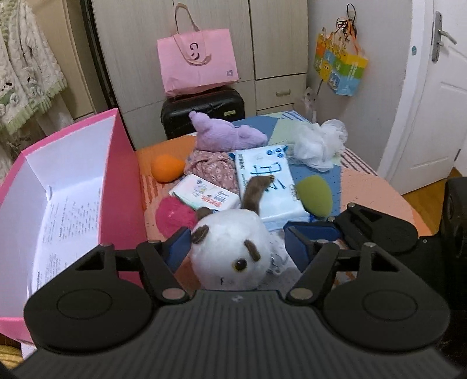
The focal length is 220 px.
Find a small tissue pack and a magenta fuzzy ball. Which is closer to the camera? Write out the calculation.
Small tissue pack: pixel (204, 195), depth: about 25.3 cm
Magenta fuzzy ball: pixel (172, 216), depth: about 21.0 cm
Depths: 21.0 < 25.3
Answer: magenta fuzzy ball
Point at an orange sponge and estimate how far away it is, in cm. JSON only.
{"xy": [166, 168], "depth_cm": 28.6}
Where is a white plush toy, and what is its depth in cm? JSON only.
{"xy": [231, 248], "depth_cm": 15.4}
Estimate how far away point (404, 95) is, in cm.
57.1
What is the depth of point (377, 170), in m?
0.825
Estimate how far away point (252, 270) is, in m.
0.158
